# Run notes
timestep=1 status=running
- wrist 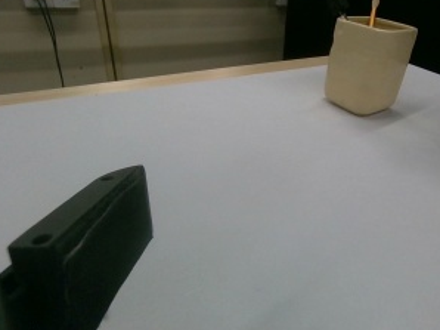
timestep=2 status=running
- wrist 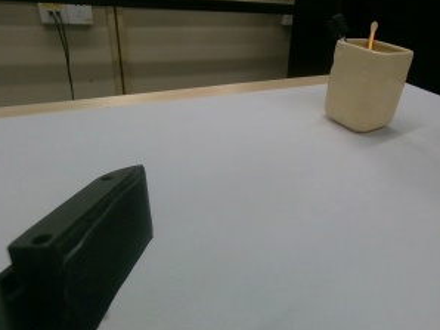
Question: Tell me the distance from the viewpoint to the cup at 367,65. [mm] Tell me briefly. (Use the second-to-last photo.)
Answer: Estimated at 384mm.

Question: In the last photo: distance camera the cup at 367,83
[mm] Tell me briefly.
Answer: I'd say 403mm.

